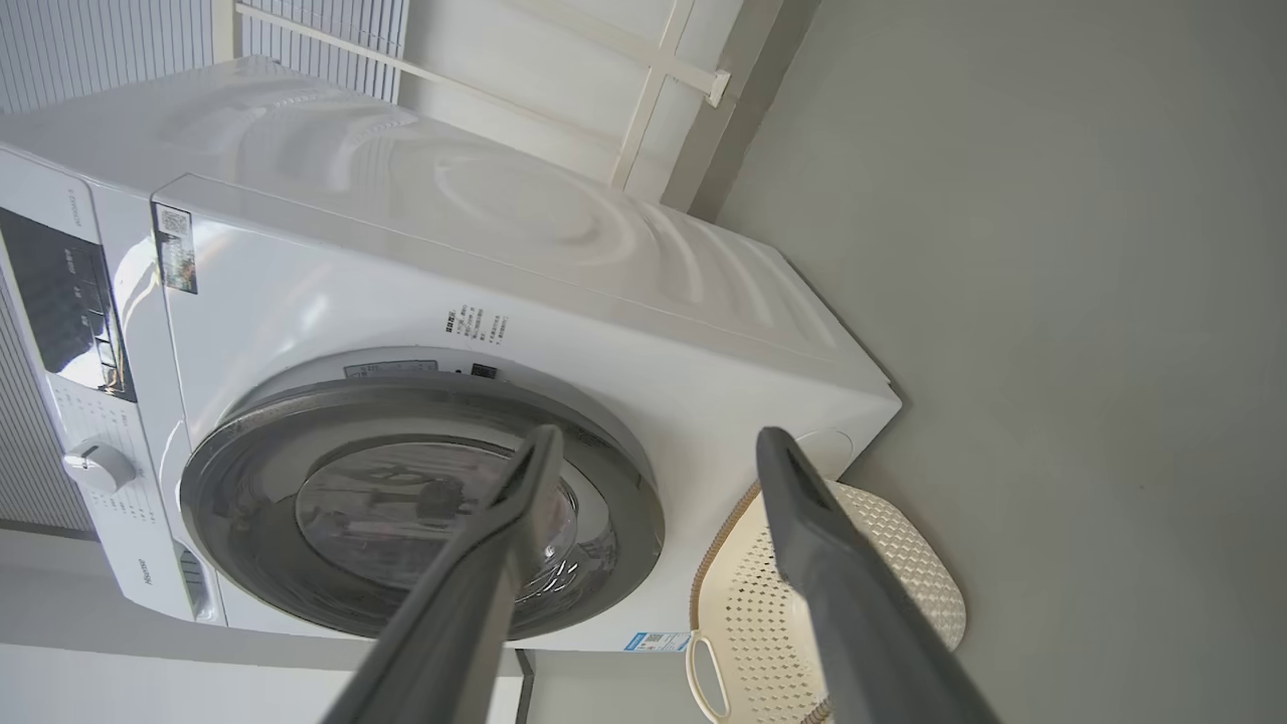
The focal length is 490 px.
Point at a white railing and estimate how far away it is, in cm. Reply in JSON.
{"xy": [655, 53], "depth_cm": 98.1}
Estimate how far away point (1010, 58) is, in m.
0.494
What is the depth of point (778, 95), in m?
0.958
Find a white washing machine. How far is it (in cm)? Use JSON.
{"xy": [328, 293], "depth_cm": 36.7}
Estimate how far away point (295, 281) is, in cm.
35.8
